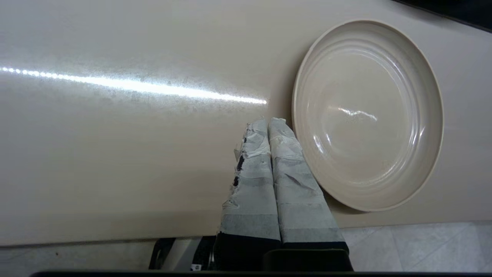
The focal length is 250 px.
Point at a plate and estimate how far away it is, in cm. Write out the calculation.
Location: (368, 106)
Endpoints: (335, 27), (402, 203)
Apparent span = sqrt((402 - 335)**2 + (203 - 27)**2) = 188 px
True span ~ 19.7 cm
Depth = focal length * true span / apparent span = 250 * 19.7 / 188 = 26.2 cm
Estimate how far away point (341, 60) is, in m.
0.266
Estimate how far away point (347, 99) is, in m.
0.268
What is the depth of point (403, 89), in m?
0.297
